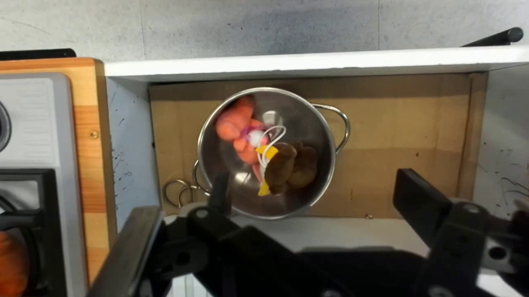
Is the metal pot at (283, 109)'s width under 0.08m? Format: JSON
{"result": false}
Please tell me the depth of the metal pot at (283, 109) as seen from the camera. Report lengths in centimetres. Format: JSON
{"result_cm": 28.6}
